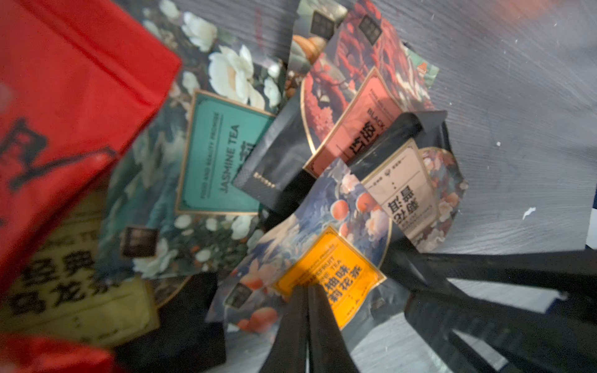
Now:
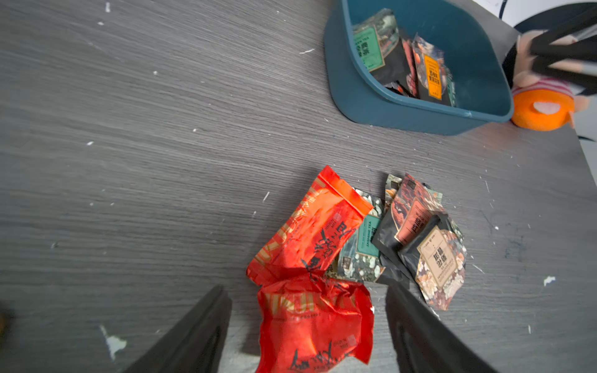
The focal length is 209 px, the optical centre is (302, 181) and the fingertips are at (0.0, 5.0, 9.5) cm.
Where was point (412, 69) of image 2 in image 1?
out of view
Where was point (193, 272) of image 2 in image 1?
out of view
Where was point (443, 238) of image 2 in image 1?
[422, 166]
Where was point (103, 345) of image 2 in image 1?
out of view
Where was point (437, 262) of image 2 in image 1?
[396, 216]
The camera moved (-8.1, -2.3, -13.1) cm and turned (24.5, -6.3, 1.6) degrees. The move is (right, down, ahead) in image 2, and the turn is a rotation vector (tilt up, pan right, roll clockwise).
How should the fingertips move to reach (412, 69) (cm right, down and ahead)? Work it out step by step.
Same point in image 1: out of view, so can't triangulate
Estimated depth ≈ 24.0 cm
Right of the camera ≈ 12.7 cm
Down from the camera ≈ -12.0 cm
From the fingertips = (right, down, depth) - fingertips = (12.7, -12.0, 24.0) - (0.0, 5.0, 9.5) = (12.7, -17.0, 14.5) cm
If I closed now, would that point be between the fingertips? no
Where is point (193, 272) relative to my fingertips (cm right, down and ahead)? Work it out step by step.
Same point in image 1: out of view, so can't triangulate
Estimated depth ≈ 15.0 cm
Right of the camera ≈ -7.8 cm
Down from the camera ≈ 6.2 cm
From the fingertips = (right, down, depth) - fingertips = (-7.8, 6.2, 15.0) - (0.0, 5.0, 9.5) = (-7.8, 1.2, 5.5) cm
If I closed now, would that point be between the fingertips? no
